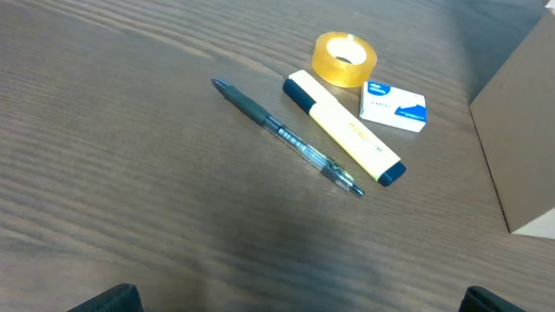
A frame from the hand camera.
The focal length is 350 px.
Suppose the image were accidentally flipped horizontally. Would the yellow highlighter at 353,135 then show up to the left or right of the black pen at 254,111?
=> left
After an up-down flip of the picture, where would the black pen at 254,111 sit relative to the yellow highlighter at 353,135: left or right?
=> left
